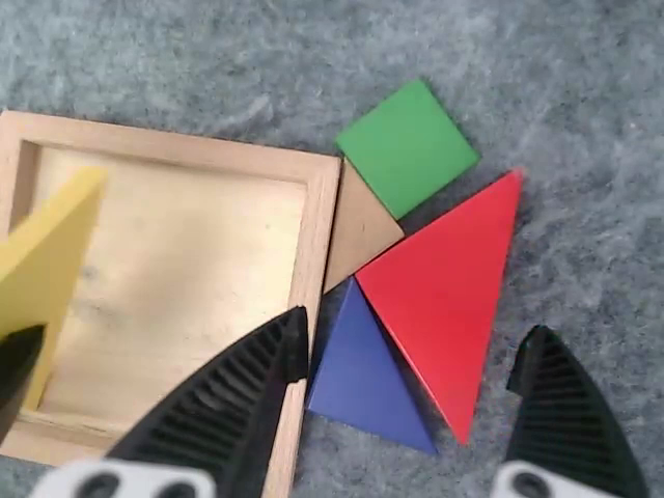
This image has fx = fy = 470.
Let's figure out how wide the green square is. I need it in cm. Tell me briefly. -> Maybe 3.6 cm.
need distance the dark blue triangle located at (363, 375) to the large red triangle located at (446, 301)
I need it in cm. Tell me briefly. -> approx 3.8 cm
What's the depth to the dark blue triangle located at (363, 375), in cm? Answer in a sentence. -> That's 15.9 cm.
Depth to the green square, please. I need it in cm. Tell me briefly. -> Somewhere near 16.1 cm.
